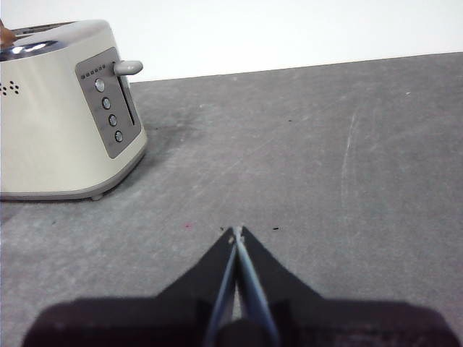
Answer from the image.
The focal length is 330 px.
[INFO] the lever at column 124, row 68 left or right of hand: Left.
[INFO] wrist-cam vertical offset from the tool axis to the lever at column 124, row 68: 48 mm up.
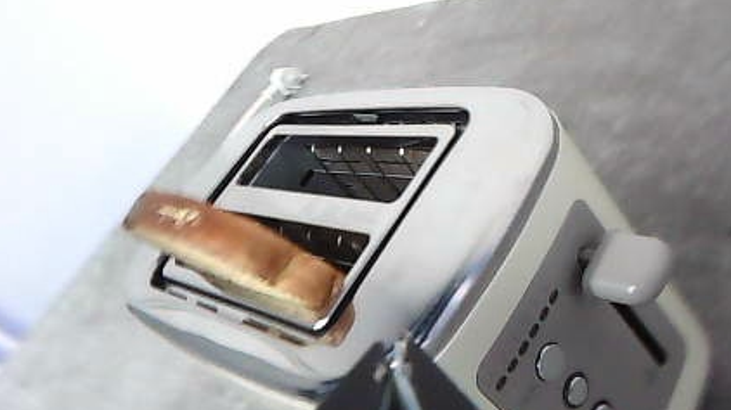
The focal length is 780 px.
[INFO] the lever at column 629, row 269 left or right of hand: Right.
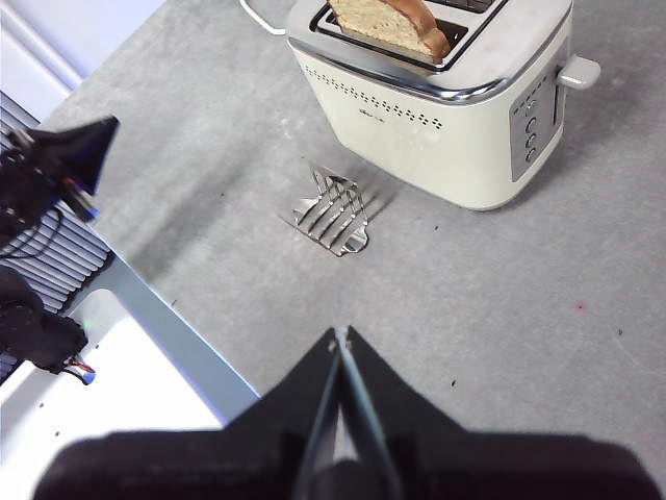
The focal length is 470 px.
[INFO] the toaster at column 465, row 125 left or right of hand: Right.
